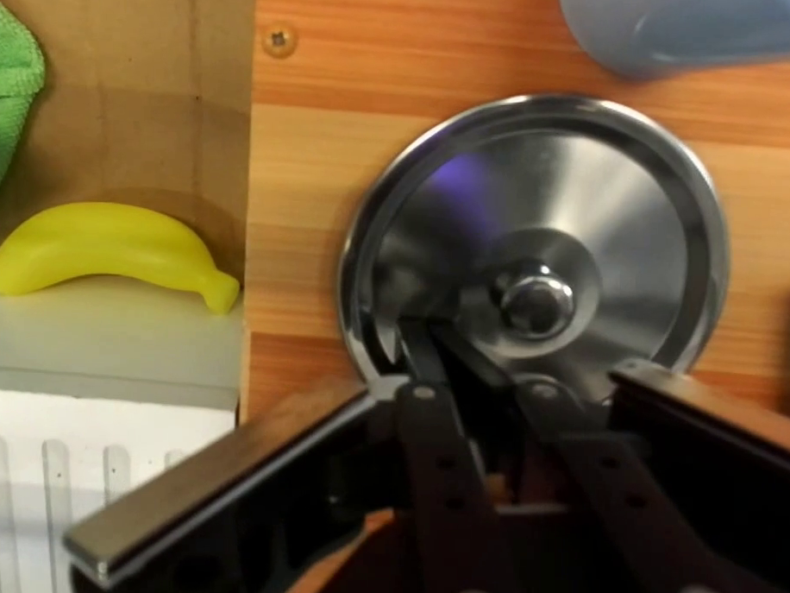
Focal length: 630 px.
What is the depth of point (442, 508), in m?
0.086
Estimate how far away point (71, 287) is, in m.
0.268
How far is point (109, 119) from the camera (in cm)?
25.3
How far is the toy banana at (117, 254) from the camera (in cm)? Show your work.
Real size ~ 8.4 cm
Opposite edges: (1, 244), (214, 263)
Size in the image = sqrt((214 - 1)**2 + (263 - 244)**2) = 214 px
Depth = focal length * real size / size in the image = 630 * 8.4 / 214 = 24.7 cm
